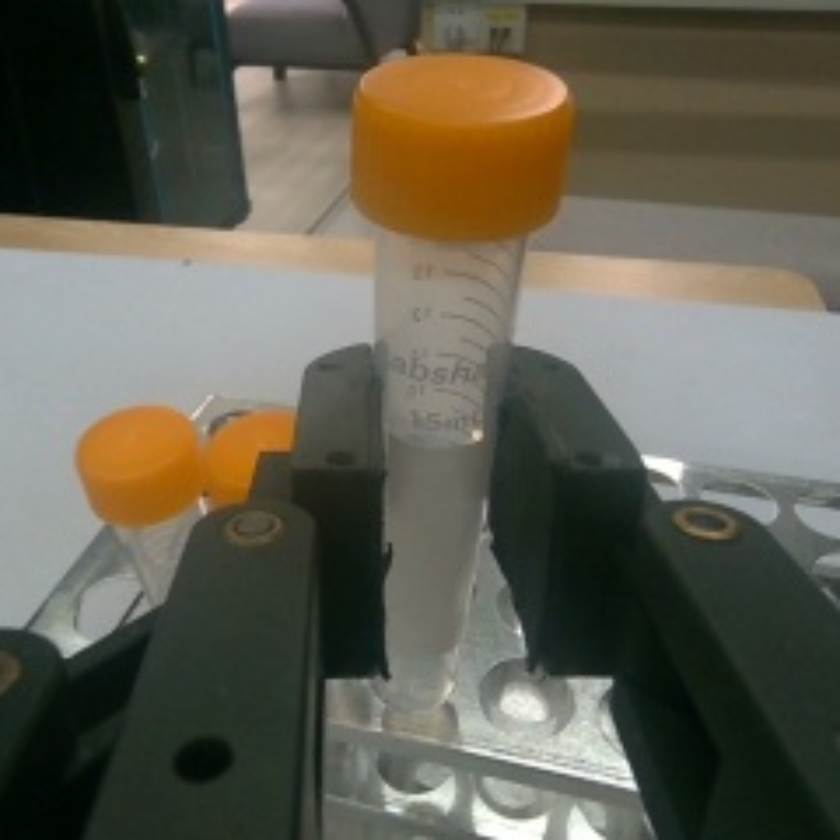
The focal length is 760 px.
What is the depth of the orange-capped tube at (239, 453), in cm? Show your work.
Real size: about 1.9 cm
Opposite edges: (206, 493), (277, 411)
Size in pixels = sqrt((277 - 206)^2 + (493 - 411)^2) = 108 px
Distance = focal length * real size / size in pixels = 760 * 1.9 / 108 = 13.4 cm
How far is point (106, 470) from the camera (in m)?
0.12
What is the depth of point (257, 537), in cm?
7.0
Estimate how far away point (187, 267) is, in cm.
49.2
